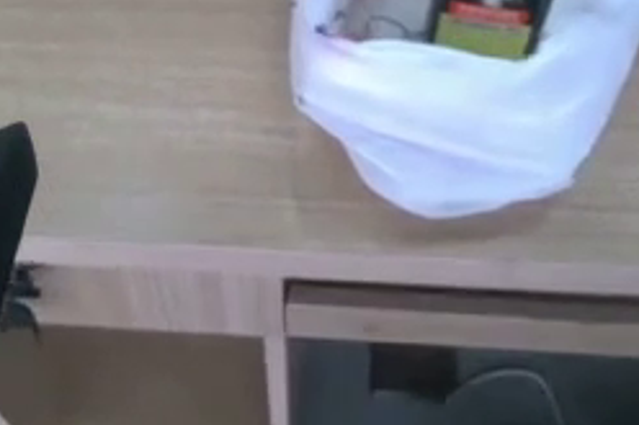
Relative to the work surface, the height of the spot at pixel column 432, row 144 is 2 inches.
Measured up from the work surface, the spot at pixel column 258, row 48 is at 0 inches.
